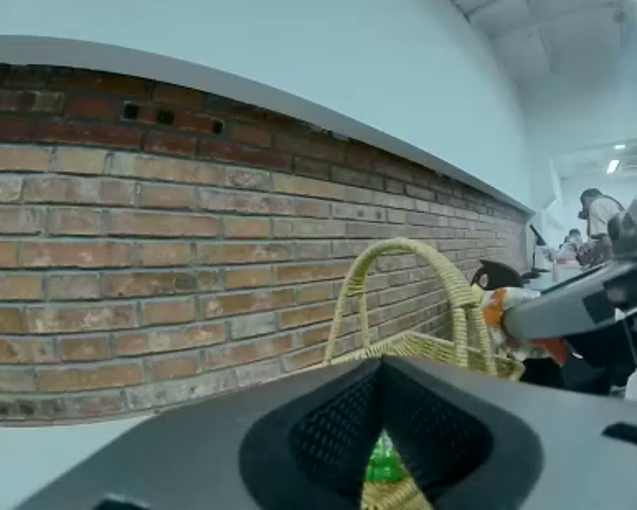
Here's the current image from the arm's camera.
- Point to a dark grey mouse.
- I don't see a dark grey mouse.
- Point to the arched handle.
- (x=454, y=284)
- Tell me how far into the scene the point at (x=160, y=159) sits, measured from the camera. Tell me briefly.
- Roughly 49.2 cm from the viewpoint.
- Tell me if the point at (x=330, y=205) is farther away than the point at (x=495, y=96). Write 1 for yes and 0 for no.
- 0
